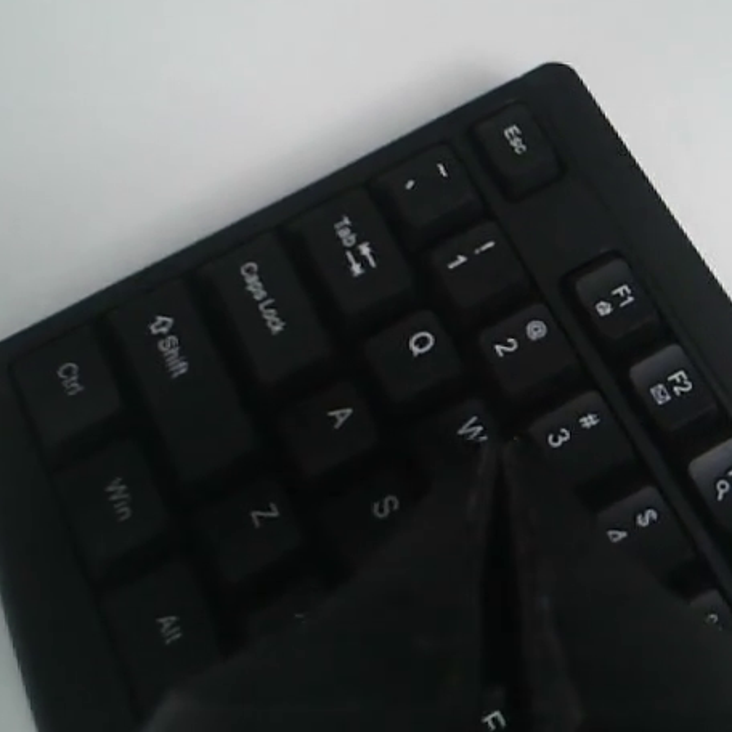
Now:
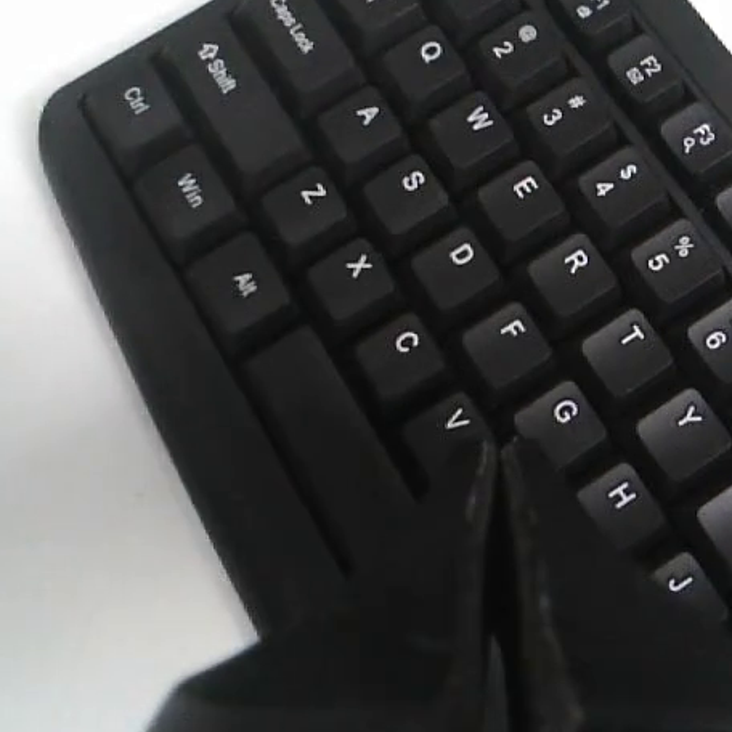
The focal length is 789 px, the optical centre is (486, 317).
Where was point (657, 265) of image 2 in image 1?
hidden
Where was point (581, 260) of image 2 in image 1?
hidden
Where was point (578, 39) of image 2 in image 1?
[595, 340]
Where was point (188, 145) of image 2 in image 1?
[124, 440]
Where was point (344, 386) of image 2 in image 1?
out of view
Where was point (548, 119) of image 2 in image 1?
[553, 443]
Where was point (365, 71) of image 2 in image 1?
[341, 359]
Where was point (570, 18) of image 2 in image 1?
[588, 314]
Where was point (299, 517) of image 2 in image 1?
out of view
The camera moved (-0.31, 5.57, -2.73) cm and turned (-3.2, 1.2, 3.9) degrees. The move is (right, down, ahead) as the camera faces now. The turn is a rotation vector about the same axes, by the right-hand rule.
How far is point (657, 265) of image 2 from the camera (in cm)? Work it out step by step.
Match in image 1: hidden, so can't triangulate
Estimated depth ~ 16.0 cm
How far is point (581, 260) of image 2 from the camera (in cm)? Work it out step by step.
Match in image 1: hidden, so can't triangulate
Estimated depth ~ 16.1 cm
